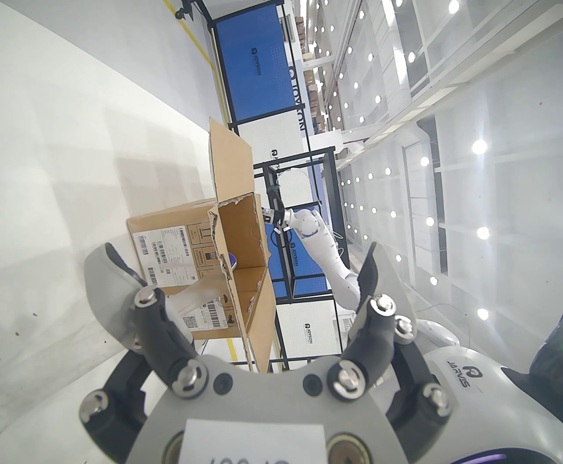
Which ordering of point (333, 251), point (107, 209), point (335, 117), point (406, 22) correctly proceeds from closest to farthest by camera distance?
point (107, 209) < point (333, 251) < point (406, 22) < point (335, 117)

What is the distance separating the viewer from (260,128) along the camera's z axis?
10.257 ft

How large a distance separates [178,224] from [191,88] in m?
2.452

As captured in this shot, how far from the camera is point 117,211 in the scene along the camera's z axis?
1.069 ft

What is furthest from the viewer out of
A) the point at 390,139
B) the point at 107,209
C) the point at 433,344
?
the point at 390,139

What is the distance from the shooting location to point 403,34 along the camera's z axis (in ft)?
11.458

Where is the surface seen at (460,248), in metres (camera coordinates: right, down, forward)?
(3.587, 0.228, 3.781)

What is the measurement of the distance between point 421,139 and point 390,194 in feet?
4.622

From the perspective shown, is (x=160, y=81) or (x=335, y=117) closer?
(x=160, y=81)

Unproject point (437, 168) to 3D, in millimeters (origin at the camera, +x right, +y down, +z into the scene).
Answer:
(3294, -1324, 3958)

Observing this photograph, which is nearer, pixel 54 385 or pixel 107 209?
pixel 54 385

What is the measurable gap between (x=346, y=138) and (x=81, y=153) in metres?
5.320

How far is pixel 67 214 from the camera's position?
0.250 metres

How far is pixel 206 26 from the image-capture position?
2802mm

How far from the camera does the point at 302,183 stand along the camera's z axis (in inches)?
125.33

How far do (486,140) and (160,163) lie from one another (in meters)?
4.583

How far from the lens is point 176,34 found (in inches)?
76.35

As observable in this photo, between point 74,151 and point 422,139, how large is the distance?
17.783 feet

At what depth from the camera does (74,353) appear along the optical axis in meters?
0.229

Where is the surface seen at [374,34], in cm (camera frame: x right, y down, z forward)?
(204.8, -394.2, 381.7)

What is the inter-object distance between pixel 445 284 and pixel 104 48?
19.369 ft

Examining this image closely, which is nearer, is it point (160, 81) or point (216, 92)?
point (160, 81)

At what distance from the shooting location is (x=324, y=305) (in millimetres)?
3361
